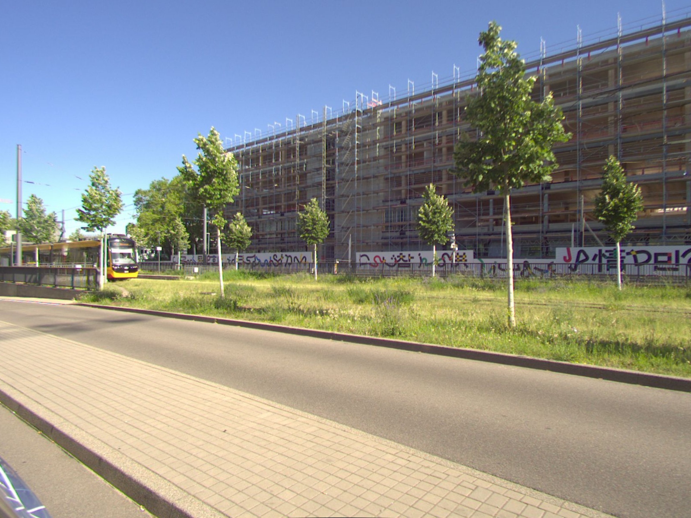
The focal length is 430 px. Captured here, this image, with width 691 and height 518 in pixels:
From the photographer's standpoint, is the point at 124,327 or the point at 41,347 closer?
the point at 41,347

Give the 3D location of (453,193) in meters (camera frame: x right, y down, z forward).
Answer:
(13.48, -7.94, 53.94)

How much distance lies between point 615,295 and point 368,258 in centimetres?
3477

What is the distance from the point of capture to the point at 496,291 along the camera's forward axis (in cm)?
2290

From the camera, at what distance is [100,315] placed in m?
13.3

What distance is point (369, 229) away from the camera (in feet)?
181

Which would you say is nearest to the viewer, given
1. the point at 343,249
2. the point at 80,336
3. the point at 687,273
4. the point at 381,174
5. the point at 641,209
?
the point at 80,336

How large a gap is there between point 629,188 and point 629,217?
1.45 meters

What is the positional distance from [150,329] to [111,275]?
26318mm

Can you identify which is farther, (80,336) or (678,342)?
(80,336)

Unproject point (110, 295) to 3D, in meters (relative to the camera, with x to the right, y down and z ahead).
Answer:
(-10.51, 1.59, 19.19)

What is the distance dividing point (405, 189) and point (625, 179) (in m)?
30.8

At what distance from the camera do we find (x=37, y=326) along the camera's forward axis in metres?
11.1

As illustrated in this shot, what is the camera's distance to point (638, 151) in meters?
40.5

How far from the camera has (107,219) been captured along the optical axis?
21.1m

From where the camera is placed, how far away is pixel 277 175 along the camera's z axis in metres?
69.8

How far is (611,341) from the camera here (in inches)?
294

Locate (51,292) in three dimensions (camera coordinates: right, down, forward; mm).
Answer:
(-14888, 1661, 21703)

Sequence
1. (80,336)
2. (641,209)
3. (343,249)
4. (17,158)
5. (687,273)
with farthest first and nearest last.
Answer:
1. (343,249)
2. (17,158)
3. (687,273)
4. (641,209)
5. (80,336)

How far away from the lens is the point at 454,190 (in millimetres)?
47926

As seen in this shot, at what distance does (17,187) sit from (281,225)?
37.6m

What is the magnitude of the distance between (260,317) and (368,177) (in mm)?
43938
